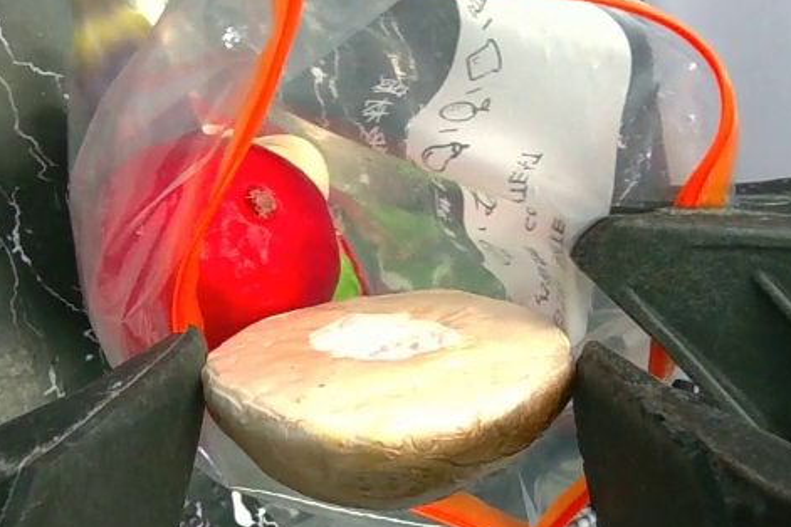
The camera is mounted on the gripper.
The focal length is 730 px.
What distance separates the bag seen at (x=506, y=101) from the camera (cm)? Leave out the unit. 14.4
In this picture, how far from the camera is the tan mushroom cap (cm)? Leave out the unit. 11.7
Which way is the bag, left or right of the gripper jaws? right
